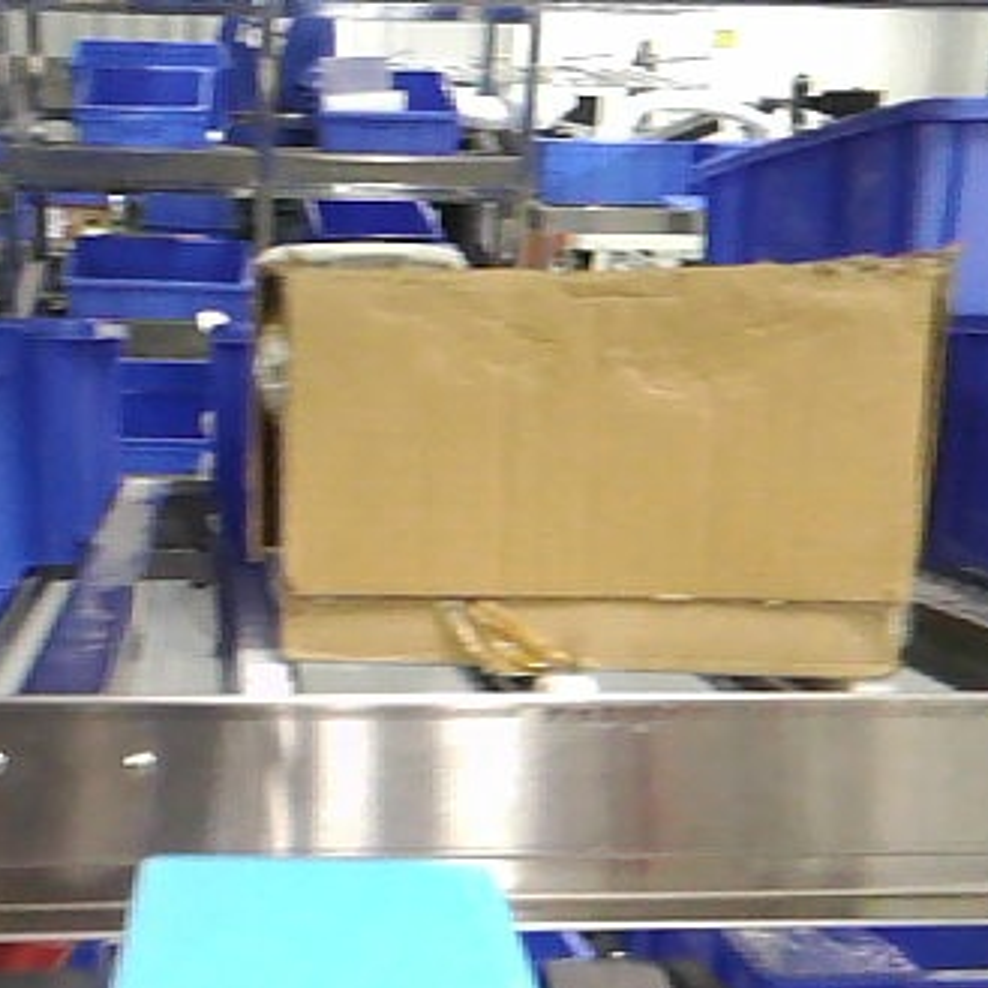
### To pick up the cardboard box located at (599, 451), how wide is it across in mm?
approximately 187 millimeters

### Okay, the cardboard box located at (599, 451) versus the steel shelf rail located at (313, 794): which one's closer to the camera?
the steel shelf rail

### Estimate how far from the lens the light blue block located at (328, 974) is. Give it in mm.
approximately 99 millimeters

